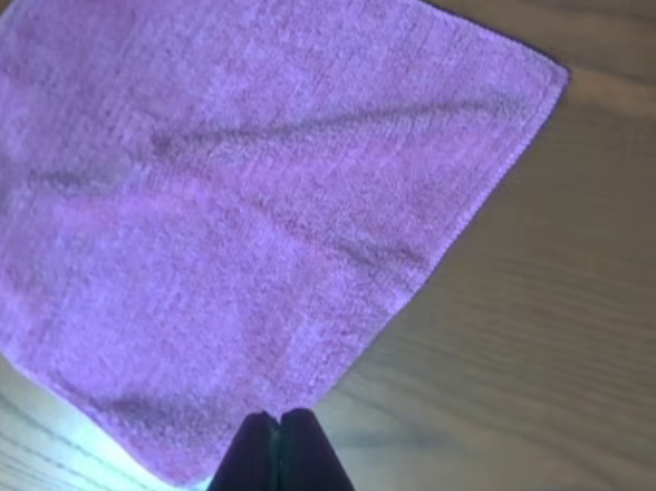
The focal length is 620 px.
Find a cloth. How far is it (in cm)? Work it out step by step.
Pixel: (227, 137)
Opposite edges: (10, 7), (402, 304)
Span in the image = sqrt((402 - 10)^2 + (304 - 7)^2) = 492 px
True span: about 28.8 cm
Distance from the camera = focal length * true span / span in the image = 620 * 28.8 / 492 = 36.3 cm
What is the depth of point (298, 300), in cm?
33.8
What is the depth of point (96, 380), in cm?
36.3
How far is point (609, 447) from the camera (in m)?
0.304
